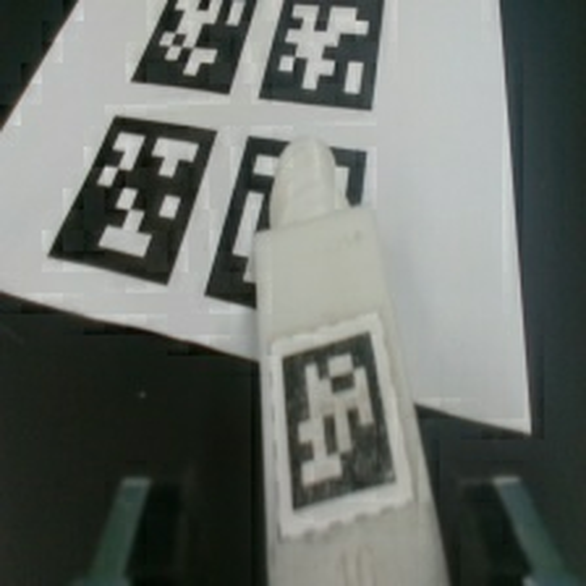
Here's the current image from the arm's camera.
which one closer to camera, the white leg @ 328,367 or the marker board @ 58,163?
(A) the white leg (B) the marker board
(A) the white leg

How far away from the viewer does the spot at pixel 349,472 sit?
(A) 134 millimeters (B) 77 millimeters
(B) 77 millimeters

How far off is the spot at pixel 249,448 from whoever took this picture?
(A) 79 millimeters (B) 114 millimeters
(B) 114 millimeters

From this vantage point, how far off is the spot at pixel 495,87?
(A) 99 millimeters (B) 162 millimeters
(B) 162 millimeters

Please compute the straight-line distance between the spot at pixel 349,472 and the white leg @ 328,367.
14 millimeters

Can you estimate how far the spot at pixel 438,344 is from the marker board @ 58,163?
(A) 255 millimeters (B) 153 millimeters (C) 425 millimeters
(B) 153 millimeters

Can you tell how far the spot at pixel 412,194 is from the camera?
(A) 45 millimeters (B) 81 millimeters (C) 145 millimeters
(C) 145 millimeters

